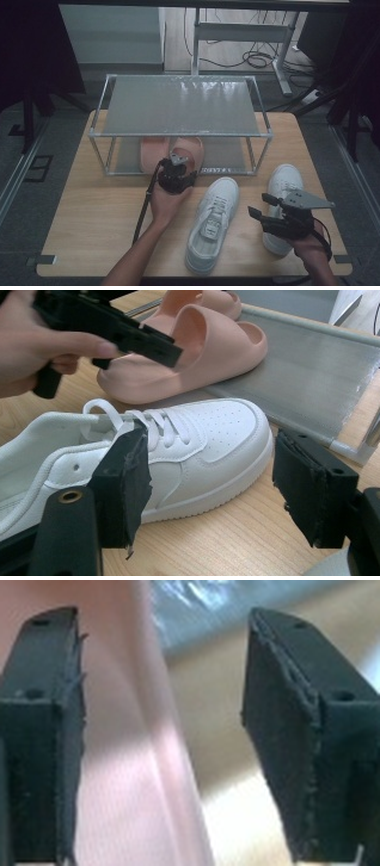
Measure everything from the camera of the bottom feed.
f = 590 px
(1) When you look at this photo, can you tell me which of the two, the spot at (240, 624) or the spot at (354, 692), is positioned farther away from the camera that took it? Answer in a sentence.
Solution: Of the spot at (240, 624) and the spot at (354, 692), the one farther from the camera is the spot at (240, 624).
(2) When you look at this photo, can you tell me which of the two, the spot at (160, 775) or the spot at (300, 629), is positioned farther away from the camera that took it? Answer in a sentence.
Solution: Of the spot at (160, 775) and the spot at (300, 629), the one farther from the camera is the spot at (160, 775).
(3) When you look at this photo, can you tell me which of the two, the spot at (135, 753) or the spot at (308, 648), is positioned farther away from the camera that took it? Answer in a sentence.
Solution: Of the spot at (135, 753) and the spot at (308, 648), the one farther from the camera is the spot at (135, 753).
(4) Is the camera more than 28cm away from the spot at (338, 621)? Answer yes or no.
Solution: No
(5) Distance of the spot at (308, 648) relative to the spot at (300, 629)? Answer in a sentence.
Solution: The Euclidean distance from the spot at (300, 629) to the spot at (308, 648) measures 0.8cm.
